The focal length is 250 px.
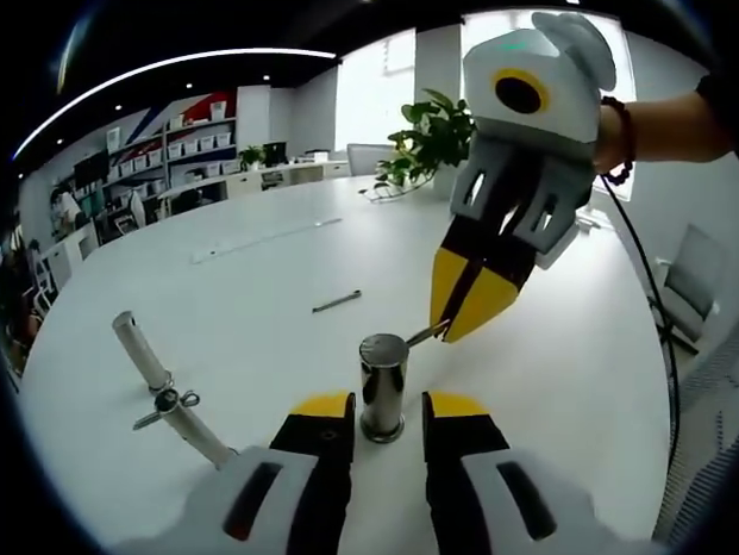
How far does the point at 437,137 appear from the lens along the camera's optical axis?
613 mm

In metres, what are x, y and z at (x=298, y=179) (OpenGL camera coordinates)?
(-1.091, 1.483, -3.518)

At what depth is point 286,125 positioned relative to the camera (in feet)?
15.390

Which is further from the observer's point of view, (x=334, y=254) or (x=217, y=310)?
(x=334, y=254)

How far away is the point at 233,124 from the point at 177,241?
503.4 centimetres

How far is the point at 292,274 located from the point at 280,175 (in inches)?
159.13

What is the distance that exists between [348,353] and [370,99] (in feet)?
12.846

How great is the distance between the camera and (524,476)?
0.040m

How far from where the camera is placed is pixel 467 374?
15.9cm

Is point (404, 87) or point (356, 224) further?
point (404, 87)

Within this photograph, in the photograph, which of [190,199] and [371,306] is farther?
[190,199]

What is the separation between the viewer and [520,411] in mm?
125

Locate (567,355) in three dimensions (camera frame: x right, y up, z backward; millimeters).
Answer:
(170, -67, -161)

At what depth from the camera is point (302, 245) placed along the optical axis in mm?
368

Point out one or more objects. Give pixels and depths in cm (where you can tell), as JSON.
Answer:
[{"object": "fitted cotter pin", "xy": [167, 403]}, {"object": "upright pin", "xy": [382, 378], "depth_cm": 9.2}]

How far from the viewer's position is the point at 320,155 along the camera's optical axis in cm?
354.6

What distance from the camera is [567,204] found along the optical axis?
9.7cm

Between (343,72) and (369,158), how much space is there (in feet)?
10.559
